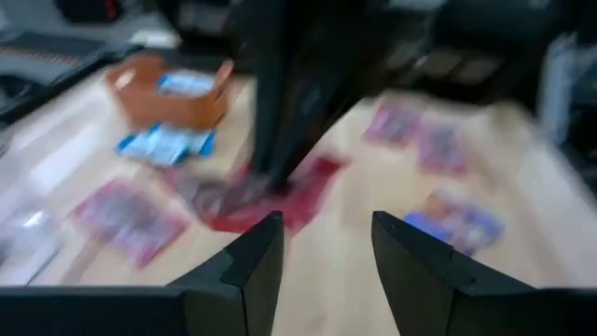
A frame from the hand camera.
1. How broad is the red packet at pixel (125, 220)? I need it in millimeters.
Looks like 56 mm.
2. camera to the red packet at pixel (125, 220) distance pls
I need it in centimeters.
Close to 29.2 cm.
